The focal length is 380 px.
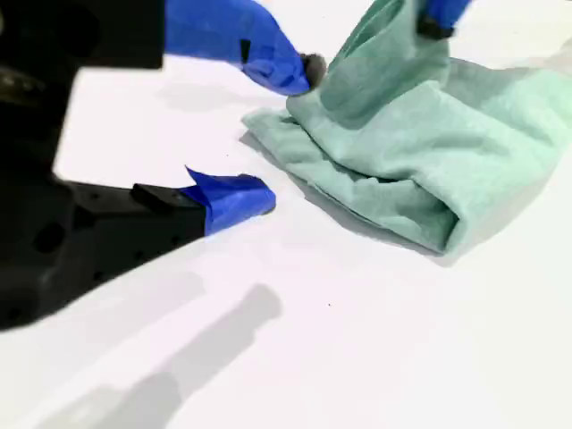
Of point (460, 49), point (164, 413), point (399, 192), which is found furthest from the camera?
point (460, 49)

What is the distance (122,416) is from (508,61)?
359mm

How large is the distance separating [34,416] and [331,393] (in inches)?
3.62

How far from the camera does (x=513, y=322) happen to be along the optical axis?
0.444ft

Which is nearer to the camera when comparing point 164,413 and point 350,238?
point 164,413

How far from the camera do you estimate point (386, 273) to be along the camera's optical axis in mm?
156

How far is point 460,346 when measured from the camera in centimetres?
13.0

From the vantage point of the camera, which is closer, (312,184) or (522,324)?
(522,324)

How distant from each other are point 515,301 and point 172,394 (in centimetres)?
12.2

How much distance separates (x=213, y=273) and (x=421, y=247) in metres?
0.090

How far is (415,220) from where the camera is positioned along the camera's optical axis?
6.64 inches

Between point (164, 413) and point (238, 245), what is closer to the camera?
point (164, 413)

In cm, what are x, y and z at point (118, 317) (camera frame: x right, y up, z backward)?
(-7.2, -4.7, -15.0)

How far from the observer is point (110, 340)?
142 millimetres

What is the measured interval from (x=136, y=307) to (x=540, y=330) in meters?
0.147

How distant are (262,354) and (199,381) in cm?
2.1

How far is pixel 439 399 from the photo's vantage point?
0.386 ft

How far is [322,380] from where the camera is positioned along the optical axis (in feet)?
0.409

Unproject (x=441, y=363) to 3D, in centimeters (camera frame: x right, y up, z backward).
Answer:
(4.3, -5.6, -12.6)

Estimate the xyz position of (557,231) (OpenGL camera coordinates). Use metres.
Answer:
(0.107, -0.012, -0.167)

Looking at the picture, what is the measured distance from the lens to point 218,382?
12.6cm

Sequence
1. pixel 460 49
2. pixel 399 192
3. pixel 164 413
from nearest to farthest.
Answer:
pixel 164 413 → pixel 399 192 → pixel 460 49

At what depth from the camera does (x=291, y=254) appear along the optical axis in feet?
0.550
